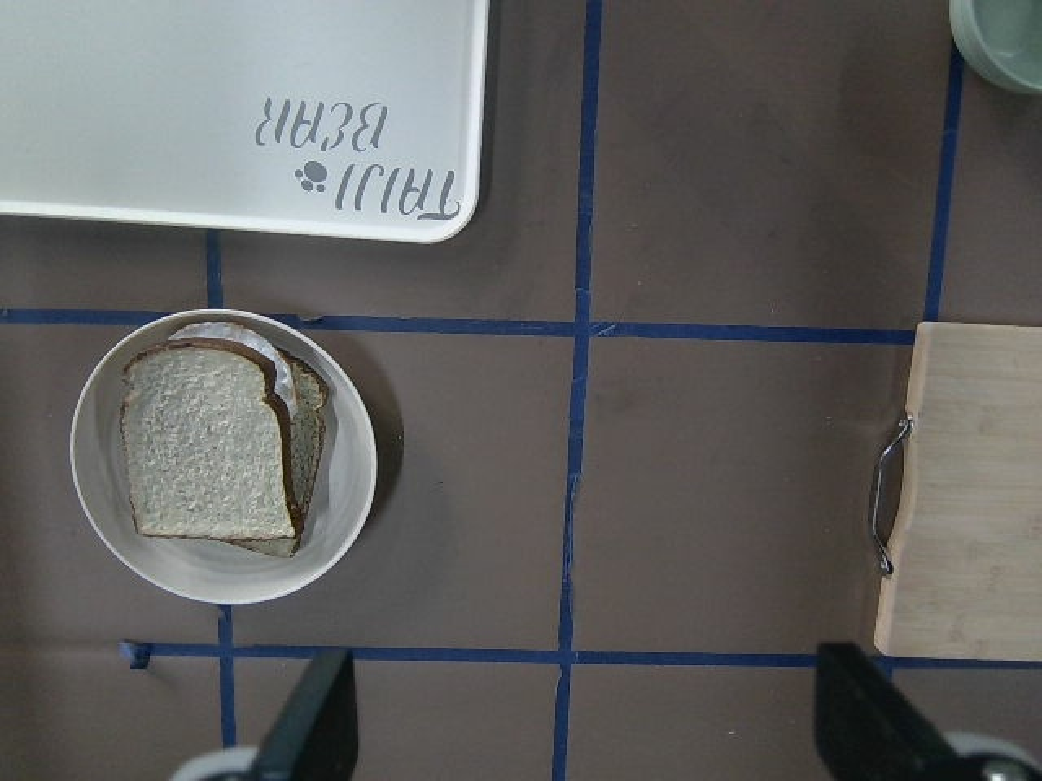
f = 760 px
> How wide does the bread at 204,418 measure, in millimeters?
105
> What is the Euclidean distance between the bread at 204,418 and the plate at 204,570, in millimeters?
119
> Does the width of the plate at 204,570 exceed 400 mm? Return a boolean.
False
